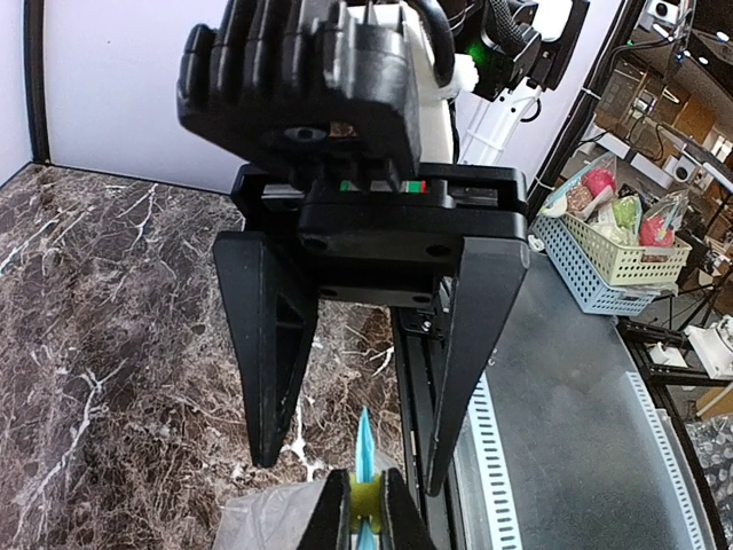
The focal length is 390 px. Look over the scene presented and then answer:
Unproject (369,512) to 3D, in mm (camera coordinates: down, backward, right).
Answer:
(56, -81, 3)

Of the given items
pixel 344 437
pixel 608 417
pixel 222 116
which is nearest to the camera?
pixel 222 116

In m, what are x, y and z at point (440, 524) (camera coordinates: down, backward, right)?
(0.245, -0.331, 0.082)

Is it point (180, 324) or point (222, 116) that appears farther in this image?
point (180, 324)

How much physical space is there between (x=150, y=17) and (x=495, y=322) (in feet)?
2.26

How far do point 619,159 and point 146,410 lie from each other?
856mm

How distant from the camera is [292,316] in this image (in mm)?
155

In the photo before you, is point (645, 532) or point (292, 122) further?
point (645, 532)

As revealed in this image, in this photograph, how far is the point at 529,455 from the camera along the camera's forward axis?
0.42 meters

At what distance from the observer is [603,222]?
651 mm

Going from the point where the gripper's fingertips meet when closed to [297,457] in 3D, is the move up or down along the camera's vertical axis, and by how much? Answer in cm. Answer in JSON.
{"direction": "down", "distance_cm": 12.1}

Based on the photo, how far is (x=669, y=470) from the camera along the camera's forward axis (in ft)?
1.44

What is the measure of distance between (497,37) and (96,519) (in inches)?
17.97

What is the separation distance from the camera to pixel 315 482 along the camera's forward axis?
1.083ft

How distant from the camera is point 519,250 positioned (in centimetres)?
10.7

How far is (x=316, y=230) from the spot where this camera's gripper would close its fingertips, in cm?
7.6

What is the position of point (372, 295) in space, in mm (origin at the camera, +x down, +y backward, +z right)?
(8, -164, 6)

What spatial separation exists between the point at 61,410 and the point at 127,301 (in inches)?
6.38

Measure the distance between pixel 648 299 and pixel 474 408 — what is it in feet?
1.78

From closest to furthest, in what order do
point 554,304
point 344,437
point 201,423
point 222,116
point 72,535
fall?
point 222,116
point 72,535
point 201,423
point 344,437
point 554,304

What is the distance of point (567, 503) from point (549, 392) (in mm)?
171

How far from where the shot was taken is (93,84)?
1.787 ft

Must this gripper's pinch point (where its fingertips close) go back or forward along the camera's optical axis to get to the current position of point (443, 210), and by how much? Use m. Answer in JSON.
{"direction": "forward", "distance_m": 0.023}

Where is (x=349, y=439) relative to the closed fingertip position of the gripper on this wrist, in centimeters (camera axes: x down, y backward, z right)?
(11.4, -29.0, -1.0)

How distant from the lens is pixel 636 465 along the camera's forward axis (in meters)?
0.43

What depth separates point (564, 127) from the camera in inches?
24.40

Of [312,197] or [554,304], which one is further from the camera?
[554,304]
